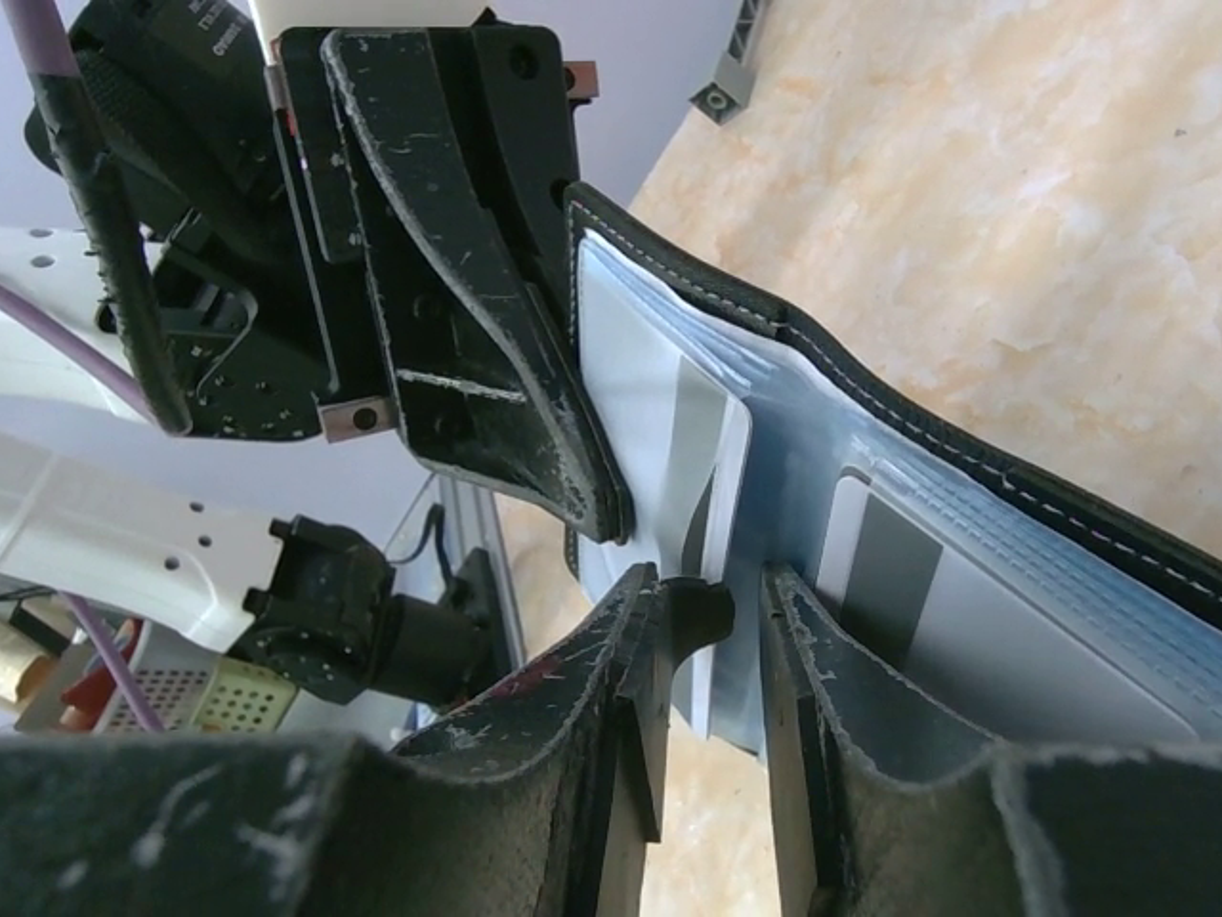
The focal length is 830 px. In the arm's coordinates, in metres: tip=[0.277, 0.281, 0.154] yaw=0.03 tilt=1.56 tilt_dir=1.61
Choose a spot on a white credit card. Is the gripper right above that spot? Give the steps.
White credit card: pixel (674, 419)
Going straight down, the gripper lands at: (711, 578)
Offset right in the picture: about 0.013 m (measured in the arm's xy plane; from this camera angle, the point appears left of the landing spot)
Offset up in the picture: about 0.018 m
Picture right, in the arm's axes = (cos(yaw), sin(yaw)) = (cos(0.03), sin(0.03)) = (1.000, 0.030)
Picture up, in the arm's axes = (-sin(yaw), cos(yaw)) = (-0.030, 1.000)
Move = offset right * picture right + offset up * picture up = 0.013 * (1.000, 0.030) + 0.018 * (-0.030, 1.000) = (0.012, 0.018) m
Target = tip + move = (0.277, 0.281) + (0.012, 0.018) = (0.289, 0.299) m
Length of the move = sqrt(0.012^2 + 0.018^2) = 0.022 m
Lined up (within 0.02 m)? 0.022 >= 0.02, so no
